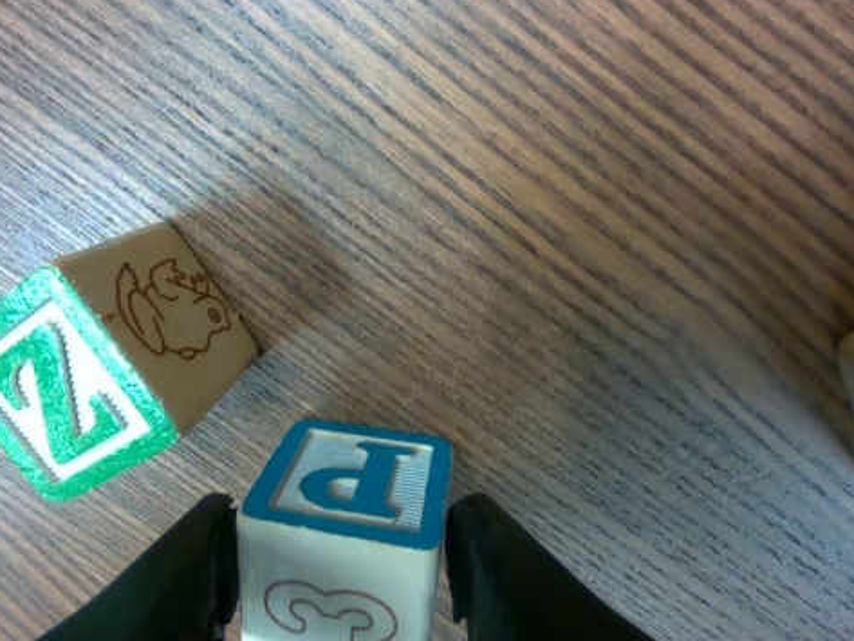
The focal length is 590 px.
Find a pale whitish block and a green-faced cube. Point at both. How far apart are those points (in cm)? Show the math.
Pale whitish block: pixel (342, 513), depth ≈ 8.5 cm
Green-faced cube: pixel (102, 358), depth ≈ 7.8 cm
Offset across the image ≈ 3.9 cm
Depth offset = 8.5 - 7.8 = 0.7 cm
Total distance = sqrt(offset across the image^2 + depth offset^2) = sqrt(3.9^2 + 0.7^2) = 4.0 cm
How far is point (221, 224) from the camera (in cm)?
10.2
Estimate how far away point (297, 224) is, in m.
0.098
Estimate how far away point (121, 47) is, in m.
0.095
